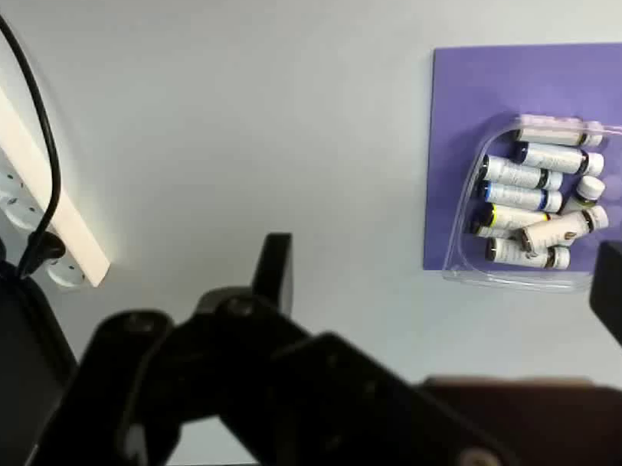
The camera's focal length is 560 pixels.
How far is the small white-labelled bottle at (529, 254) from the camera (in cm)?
54.7
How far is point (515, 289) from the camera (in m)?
0.637
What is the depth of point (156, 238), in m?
0.630
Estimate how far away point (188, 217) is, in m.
0.610
